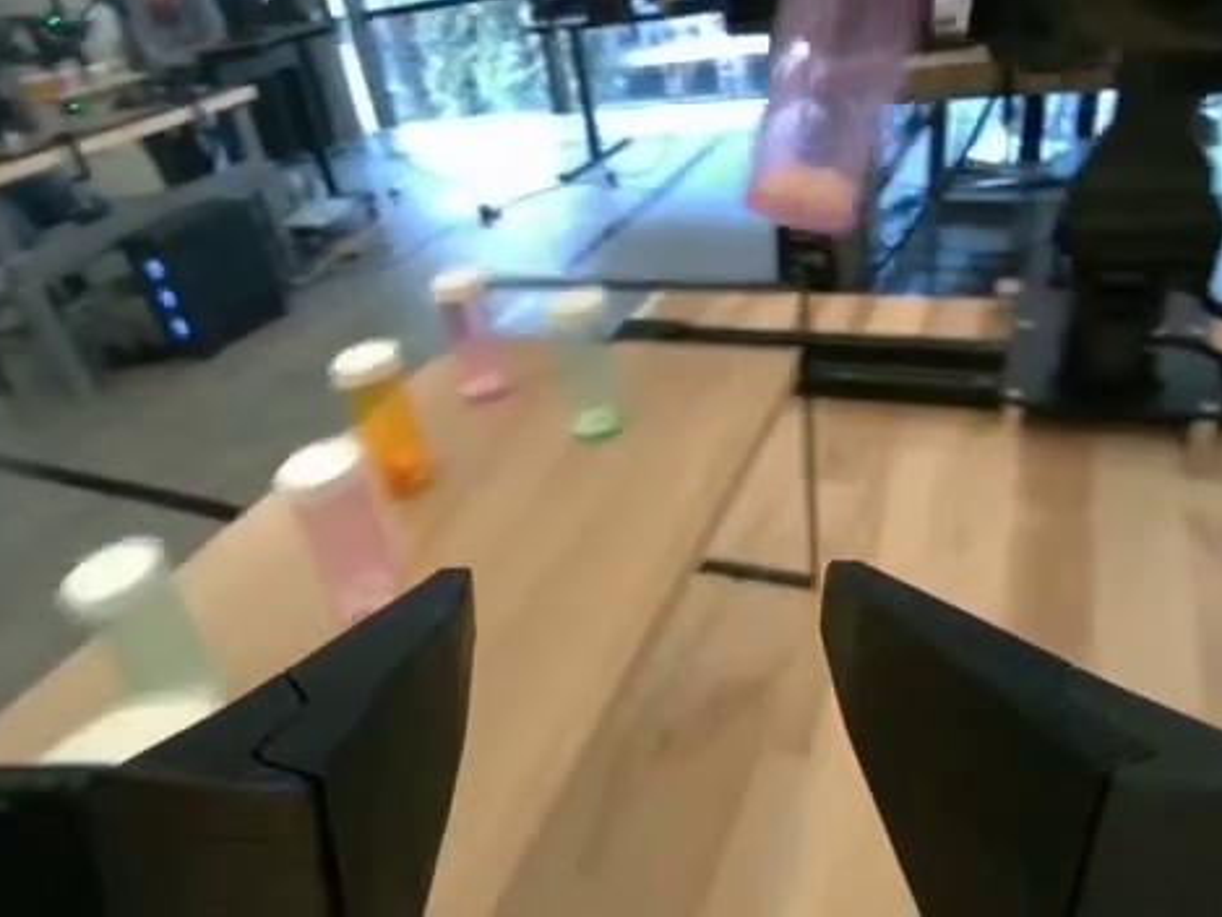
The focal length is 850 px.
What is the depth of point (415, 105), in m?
4.882
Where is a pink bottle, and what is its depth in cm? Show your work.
Location: (326, 485)
Endpoints: (308, 545), (381, 508)
Apparent size = √((381 − 308)² + (545 − 508)²) = 82 px
True size ≈ 2.6 cm
Distance = focal length × true size / apparent size = 850 × 2.6 / 82 = 27.0 cm
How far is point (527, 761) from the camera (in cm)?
23.3
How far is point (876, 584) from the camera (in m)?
0.096
